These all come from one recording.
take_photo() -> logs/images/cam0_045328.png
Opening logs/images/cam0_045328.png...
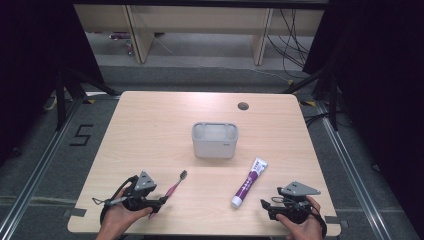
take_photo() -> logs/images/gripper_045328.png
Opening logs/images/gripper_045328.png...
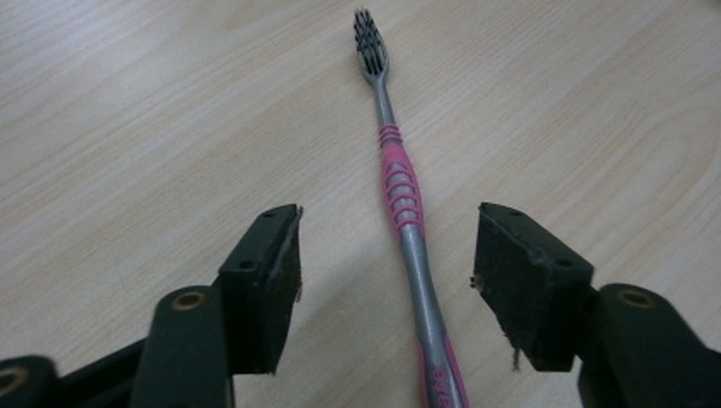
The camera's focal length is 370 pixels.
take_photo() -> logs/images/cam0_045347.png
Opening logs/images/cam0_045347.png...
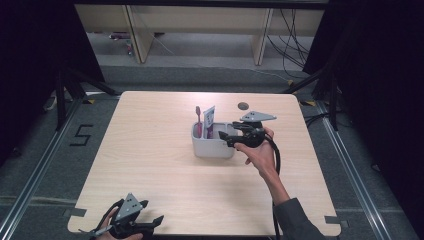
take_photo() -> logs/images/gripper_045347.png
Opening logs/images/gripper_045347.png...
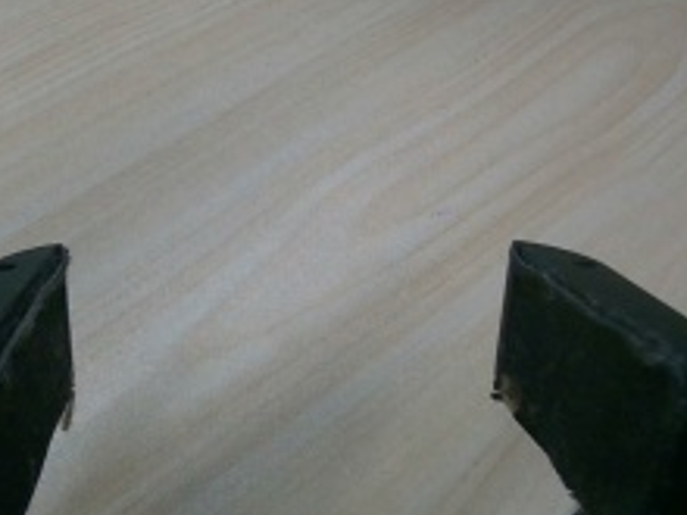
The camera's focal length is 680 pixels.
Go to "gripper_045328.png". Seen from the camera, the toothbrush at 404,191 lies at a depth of 0.134 m.
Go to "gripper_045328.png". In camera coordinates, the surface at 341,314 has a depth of 0.128 m.
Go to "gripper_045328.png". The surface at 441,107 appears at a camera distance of 0.162 m.
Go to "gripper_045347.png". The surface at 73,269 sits 0.132 m from the camera.
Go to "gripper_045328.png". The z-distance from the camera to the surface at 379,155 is 0.153 m.
